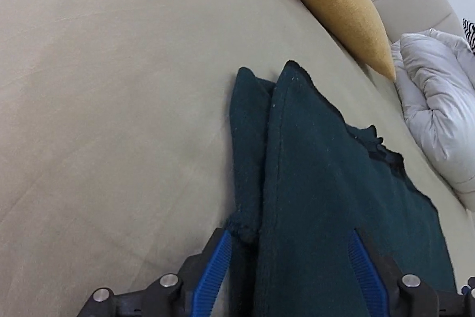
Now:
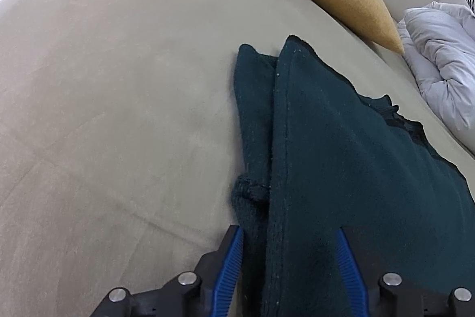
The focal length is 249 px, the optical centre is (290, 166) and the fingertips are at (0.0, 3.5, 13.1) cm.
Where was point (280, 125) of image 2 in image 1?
[273, 163]
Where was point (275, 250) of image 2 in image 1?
[262, 294]
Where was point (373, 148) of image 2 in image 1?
[355, 185]
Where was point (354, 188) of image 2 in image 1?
[334, 228]
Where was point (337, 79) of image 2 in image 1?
[329, 111]
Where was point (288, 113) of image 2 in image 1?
[281, 151]
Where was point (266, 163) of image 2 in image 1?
[257, 206]
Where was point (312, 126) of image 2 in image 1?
[301, 165]
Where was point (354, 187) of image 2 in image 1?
[334, 227]
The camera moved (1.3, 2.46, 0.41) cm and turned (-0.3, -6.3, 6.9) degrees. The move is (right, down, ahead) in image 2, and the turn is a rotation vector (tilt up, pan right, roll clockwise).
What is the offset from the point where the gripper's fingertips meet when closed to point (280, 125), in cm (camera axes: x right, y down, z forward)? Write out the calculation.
In image 1: (273, 163)
Lens distortion: small
With the camera's turn undone = (273, 163) rotated by (0.3, 6.3, -6.9) degrees = (300, 162)
Parallax in y = 162 - 125 = 37 px
Pixels from centre = 162 - 166 = -4 px
Depth = (focal length * move down - pixels from centre * move ahead) / parallax = (249 * 2.46 - (-4) * 0.41) / 37 = (612.54 - (-1.64)) / 37 = 614.18 / 37 = 16.6 cm
Right of the camera = (x - centre x) * depth / focal length = (280 - 290) * 16.6 / 249 = -0.7 cm
Down from the camera = (y - centre y) * depth / focal length = (125 - 166) * 16.6 / 249 = -2.7 cm
From the fingertips = (right, down, depth) - fingertips = (-0.7, -2.7, 16.6) - (0.0, 3.5, 13.1) = (-0.7, -6.2, 3.5) cm
Between the fingers? no
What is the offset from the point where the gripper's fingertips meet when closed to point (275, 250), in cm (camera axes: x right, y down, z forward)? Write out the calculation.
In image 1: (262, 294)
Lens distortion: too large to triangulate
Depth ~ 11.8 cm
Right of the camera ~ -0.8 cm
Down from the camera ~ 4.2 cm
From the fingertips = (right, down, depth) - fingertips = (-0.8, 4.2, 11.8) - (0.0, 3.5, 13.1) = (-0.8, 0.7, -1.3) cm
Between the fingers? yes
